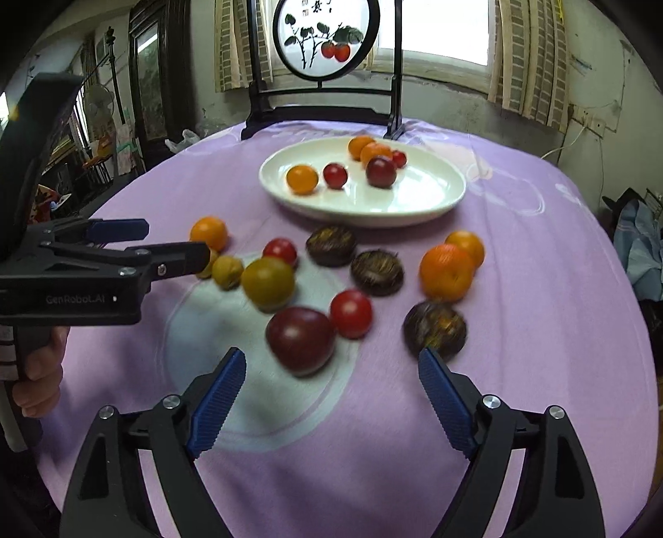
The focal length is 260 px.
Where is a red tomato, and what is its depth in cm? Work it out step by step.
Pixel: (351, 311)
Edges: (351, 289), (351, 338)
Apparent size = 338 − 289 = 49 px
Real size ≈ 3.2 cm
Distance from the camera = focal length × real size / apparent size = 260 × 3.2 / 49 = 17.0 cm
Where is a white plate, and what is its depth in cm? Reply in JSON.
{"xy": [429, 186], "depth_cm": 30.3}
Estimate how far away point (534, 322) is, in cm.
16.4
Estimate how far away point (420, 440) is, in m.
0.121
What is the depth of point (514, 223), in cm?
25.2
